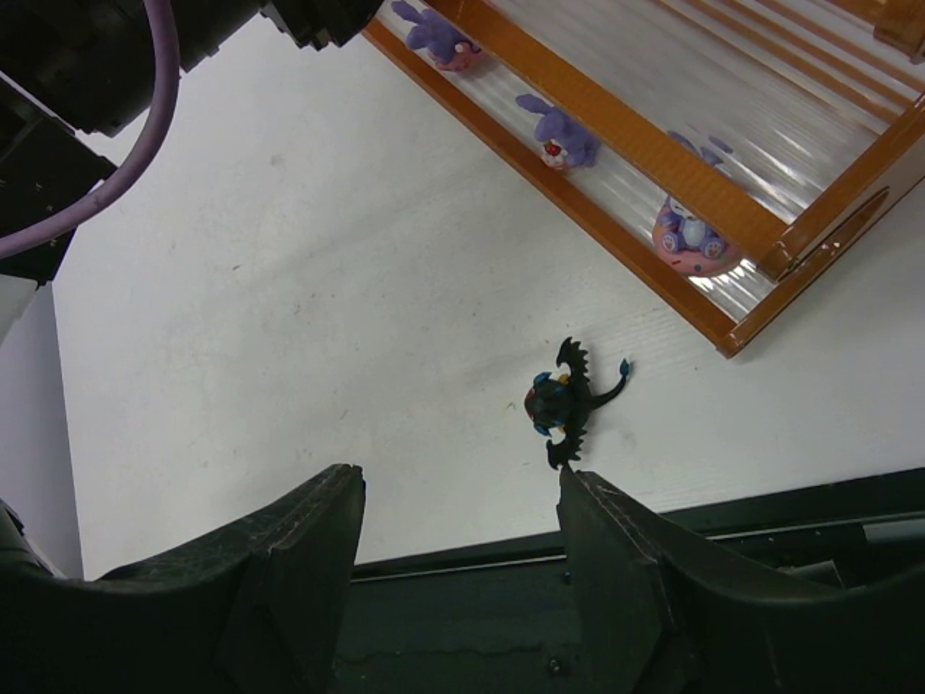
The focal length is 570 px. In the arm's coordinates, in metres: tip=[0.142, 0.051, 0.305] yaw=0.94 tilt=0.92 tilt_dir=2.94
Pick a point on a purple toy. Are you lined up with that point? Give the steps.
Purple toy: pixel (570, 148)
Where the gripper would land if lowered vertically: (653, 349)
Error right in the image: about -0.060 m
Error up in the image: about 0.150 m
Image right, in the arm's axes = (cos(yaw), sin(yaw)) = (cos(0.94), sin(0.94)) = (0.590, 0.808)
Image up, in the arm's axes = (-sin(yaw), cos(yaw)) = (-0.808, 0.590)
Move = error right * image right + error up * image up = -0.060 * (0.590, 0.808) + 0.150 * (-0.808, 0.590) = (-0.157, 0.040) m
Goal = tip + move = (0.142, 0.051) + (-0.157, 0.040) = (-0.015, 0.091) m
Length of the move = sqrt((-0.157)^2 + 0.040^2) = 0.162 m
Lined up (within 0.02 m)? 0.162 >= 0.02, so no
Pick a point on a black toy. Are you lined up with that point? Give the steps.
Black toy: pixel (564, 404)
Where the gripper would land if lowered vertically: (653, 349)
Error right in the image: about -0.056 m
Error up in the image: about -0.041 m
Image right, in the arm's axes = (cos(yaw), sin(yaw)) = (cos(0.94), sin(0.94)) = (0.590, 0.808)
Image up, in the arm's axes = (-sin(yaw), cos(yaw)) = (-0.808, 0.590)
Move = error right * image right + error up * image up = -0.056 * (0.590, 0.808) + (-0.041) * (-0.808, 0.590) = (0.000, -0.069) m
Goal = tip + move = (0.142, 0.051) + (0.000, -0.069) = (0.142, -0.018) m
Length of the move = sqrt(0.000^2 + (-0.069)^2) = 0.069 m
Lined up (within 0.02 m)? 0.069 >= 0.02, so no
